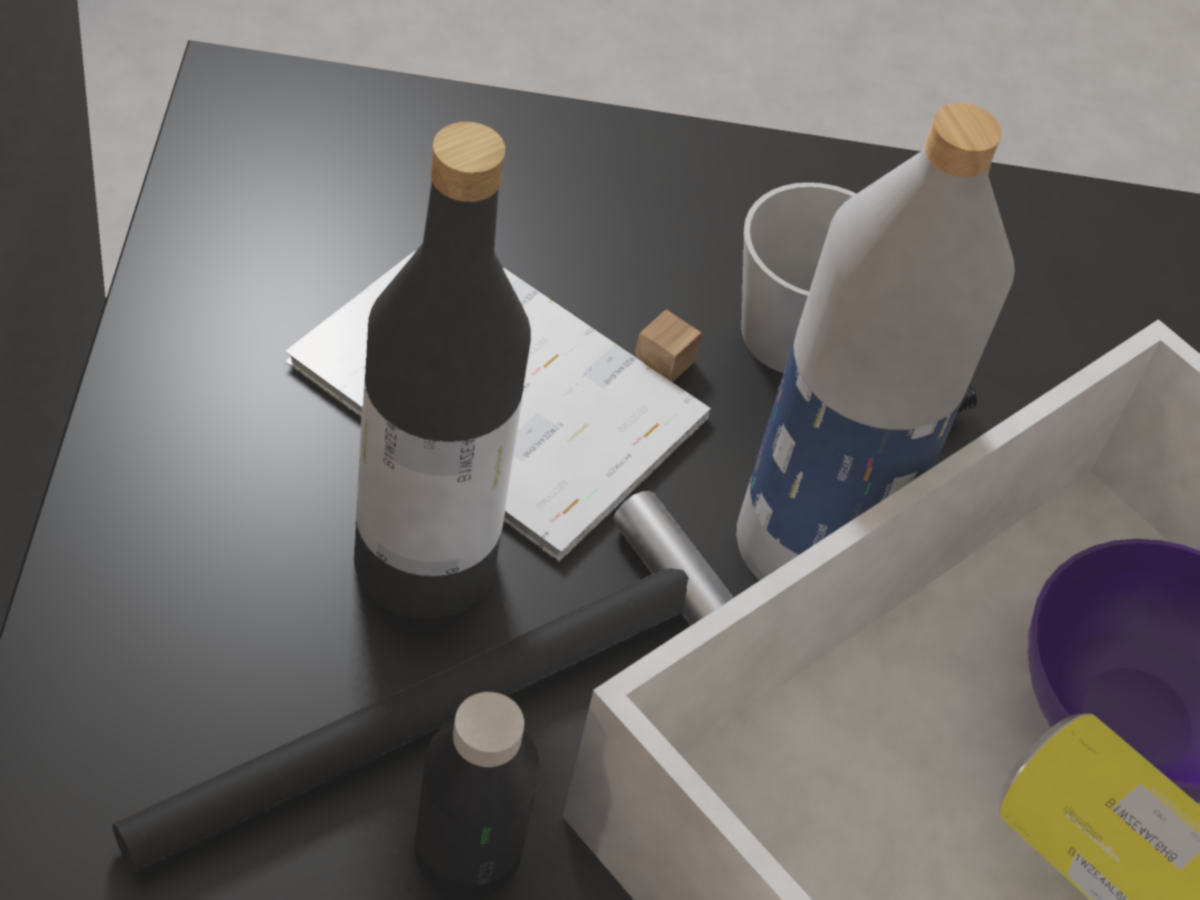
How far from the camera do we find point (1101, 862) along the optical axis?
901mm

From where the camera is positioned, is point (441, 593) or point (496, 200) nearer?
point (496, 200)

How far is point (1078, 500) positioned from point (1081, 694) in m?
0.135

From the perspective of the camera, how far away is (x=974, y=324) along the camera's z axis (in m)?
0.908

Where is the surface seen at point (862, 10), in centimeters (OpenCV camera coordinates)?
(37.8, -63.3, 287.5)

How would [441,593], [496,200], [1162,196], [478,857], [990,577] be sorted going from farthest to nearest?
1. [1162,196]
2. [990,577]
3. [441,593]
4. [478,857]
5. [496,200]

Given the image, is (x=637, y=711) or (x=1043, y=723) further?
(x=1043, y=723)

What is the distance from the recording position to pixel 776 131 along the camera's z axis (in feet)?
4.297

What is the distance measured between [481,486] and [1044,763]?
0.294m

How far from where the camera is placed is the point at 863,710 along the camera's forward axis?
40.90 inches

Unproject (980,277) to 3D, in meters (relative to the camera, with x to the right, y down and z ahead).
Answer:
(0.171, -0.077, 0.897)

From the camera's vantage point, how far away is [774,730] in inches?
40.33

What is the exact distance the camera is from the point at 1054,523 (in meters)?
1.133

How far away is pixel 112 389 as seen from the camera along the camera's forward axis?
3.635ft

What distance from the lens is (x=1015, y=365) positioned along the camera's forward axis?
120.8 cm

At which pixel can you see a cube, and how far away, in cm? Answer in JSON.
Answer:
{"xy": [668, 345], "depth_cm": 114.6}

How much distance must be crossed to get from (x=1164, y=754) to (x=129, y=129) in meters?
1.830

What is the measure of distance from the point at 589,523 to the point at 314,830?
0.229 m
